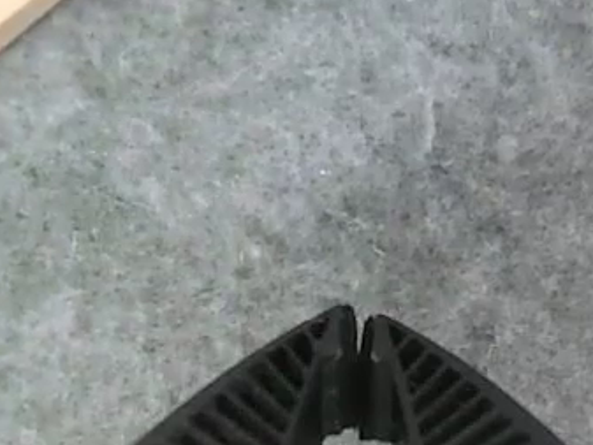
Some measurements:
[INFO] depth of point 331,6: 6in
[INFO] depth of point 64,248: 6in
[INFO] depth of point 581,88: 6in
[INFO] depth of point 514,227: 6in
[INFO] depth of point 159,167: 6in
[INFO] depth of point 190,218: 6in
